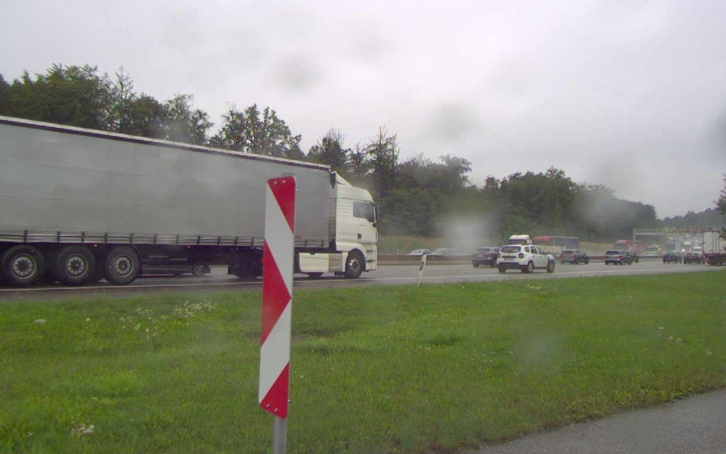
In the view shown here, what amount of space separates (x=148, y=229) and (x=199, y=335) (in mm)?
7971

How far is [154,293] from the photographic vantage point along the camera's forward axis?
11379 mm

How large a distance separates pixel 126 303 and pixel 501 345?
6633 millimetres

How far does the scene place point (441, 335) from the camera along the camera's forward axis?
7985 millimetres

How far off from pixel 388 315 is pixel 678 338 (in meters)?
5.34

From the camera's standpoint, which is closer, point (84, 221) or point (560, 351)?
point (560, 351)

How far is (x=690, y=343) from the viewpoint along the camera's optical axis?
26.5 ft

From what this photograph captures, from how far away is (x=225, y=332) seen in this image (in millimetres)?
9436

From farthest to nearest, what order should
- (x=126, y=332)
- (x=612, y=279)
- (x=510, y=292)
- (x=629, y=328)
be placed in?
(x=612, y=279) → (x=510, y=292) → (x=629, y=328) → (x=126, y=332)

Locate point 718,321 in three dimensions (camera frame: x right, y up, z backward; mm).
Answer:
(5634, -1457, -9935)

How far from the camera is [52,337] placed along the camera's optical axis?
7817mm

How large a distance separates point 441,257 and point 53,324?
45851 millimetres

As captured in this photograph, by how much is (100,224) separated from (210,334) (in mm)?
7499

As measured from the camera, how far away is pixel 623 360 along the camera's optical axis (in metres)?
7.06

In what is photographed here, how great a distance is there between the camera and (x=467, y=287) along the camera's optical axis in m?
17.5

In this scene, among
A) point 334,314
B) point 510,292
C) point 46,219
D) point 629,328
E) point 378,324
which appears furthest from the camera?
point 510,292

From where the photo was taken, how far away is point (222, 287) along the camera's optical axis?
499 inches

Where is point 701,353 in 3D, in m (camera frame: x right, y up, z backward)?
(4.14, -1.50, -7.64)

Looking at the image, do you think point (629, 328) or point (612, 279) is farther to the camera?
point (612, 279)

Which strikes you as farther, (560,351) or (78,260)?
(78,260)

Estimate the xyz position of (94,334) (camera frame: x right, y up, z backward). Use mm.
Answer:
(-3974, -1530, -8174)

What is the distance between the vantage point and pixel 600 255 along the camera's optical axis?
6848 cm

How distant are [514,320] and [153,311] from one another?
6117 mm
